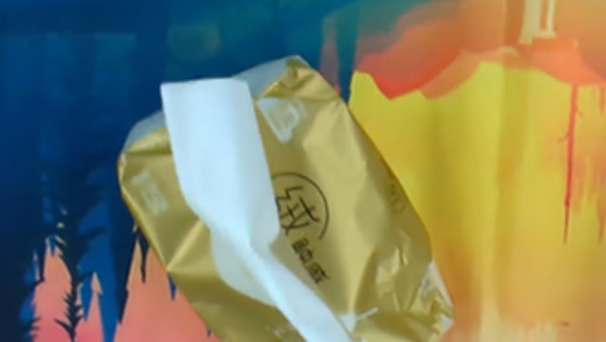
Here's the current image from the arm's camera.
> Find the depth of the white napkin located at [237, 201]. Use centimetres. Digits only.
29
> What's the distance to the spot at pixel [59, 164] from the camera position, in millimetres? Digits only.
373
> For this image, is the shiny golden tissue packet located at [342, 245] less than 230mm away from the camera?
no
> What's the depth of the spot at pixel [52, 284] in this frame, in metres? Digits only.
0.38
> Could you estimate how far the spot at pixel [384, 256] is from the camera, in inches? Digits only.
13
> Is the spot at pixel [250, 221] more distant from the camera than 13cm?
yes
